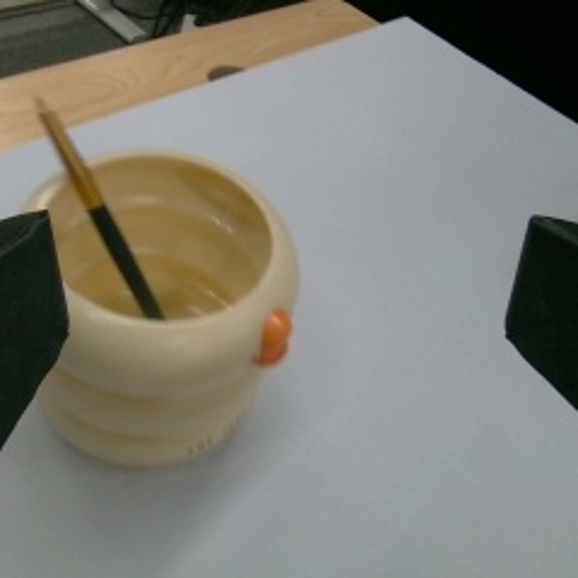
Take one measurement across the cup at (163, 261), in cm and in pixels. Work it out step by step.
Physical size ≈ 12.3 cm
Endpoints: (158, 153), (173, 461)
Size in pixels = √((173 − 158)² + (461 − 153)²) = 308 px
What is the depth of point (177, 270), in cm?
23.6
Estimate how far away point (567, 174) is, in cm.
45.8
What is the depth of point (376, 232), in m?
0.352
